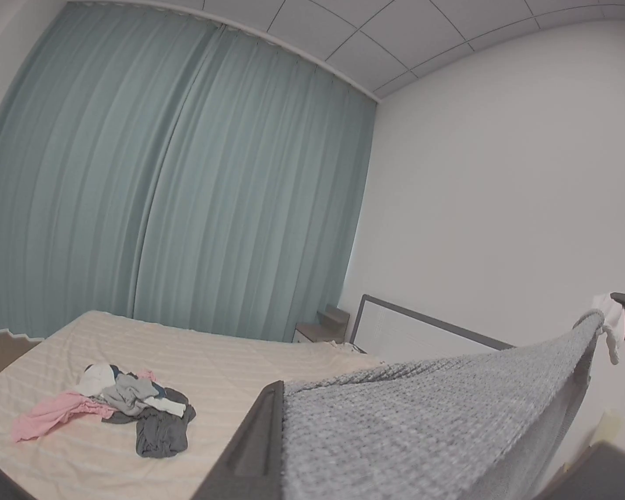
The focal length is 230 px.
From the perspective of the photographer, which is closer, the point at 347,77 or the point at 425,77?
the point at 425,77

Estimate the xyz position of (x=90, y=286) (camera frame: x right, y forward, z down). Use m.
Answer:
(-1.503, 1.098, 0.223)

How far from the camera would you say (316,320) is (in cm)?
206.2

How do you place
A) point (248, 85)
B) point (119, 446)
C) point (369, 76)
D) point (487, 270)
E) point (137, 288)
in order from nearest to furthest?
point (119, 446) < point (487, 270) < point (137, 288) < point (248, 85) < point (369, 76)

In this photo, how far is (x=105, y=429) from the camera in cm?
36.3

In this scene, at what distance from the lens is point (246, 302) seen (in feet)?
5.512

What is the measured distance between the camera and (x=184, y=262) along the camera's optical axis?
143.3 centimetres

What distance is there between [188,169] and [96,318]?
1.149 meters

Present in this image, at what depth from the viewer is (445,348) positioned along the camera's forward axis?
3.609 ft

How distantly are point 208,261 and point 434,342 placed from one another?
1567 mm

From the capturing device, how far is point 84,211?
1.065m

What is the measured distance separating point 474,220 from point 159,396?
1693 mm

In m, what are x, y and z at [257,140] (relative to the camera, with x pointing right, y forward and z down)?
(-0.411, 1.659, -0.864)

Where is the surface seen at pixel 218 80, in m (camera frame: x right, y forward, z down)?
(-0.695, 1.457, -1.349)

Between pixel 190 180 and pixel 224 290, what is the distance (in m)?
0.839

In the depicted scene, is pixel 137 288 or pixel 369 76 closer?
pixel 137 288

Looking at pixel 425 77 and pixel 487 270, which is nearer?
pixel 487 270

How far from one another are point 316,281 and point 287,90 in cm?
171.7

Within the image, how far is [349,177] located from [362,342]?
4.837 ft

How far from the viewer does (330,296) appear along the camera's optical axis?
2.118 meters

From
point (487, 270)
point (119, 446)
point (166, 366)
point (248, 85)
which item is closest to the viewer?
point (119, 446)

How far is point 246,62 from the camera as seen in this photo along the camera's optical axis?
1561 millimetres

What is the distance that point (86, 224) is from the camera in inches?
42.40
